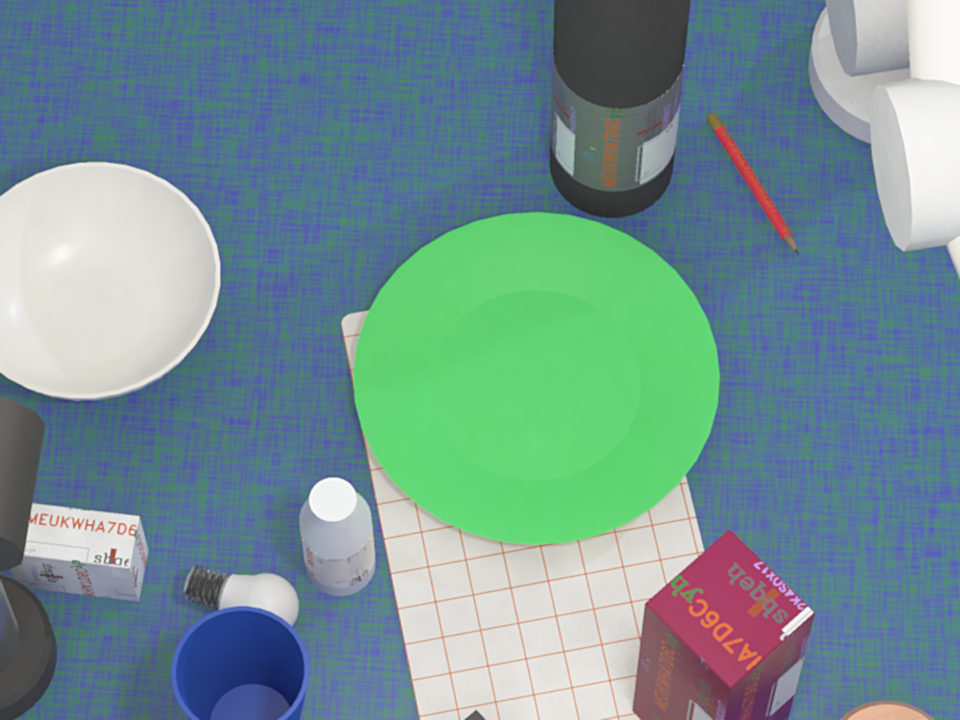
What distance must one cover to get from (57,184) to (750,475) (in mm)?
517

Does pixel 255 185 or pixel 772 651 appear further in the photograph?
pixel 255 185

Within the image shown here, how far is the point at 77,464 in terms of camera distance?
2.178 metres

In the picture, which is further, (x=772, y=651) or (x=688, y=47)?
(x=688, y=47)

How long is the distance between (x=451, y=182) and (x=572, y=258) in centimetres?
10.9

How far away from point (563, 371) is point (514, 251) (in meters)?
0.095

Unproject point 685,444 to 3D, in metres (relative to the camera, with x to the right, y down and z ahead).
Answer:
(0.138, 0.057, 2.162)

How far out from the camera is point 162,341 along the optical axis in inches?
86.88

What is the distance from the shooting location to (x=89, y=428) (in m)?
2.189

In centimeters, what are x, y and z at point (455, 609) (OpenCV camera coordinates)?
(-1.6, 16.6, 213.0)

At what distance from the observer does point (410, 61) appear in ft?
7.583

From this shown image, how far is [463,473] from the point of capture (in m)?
2.163

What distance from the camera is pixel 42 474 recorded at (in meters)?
2.175

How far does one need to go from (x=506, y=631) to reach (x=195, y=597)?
0.677 feet

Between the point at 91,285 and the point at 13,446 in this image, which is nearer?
the point at 13,446

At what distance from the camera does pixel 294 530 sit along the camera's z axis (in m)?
2.157

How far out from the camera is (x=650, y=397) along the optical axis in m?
2.189
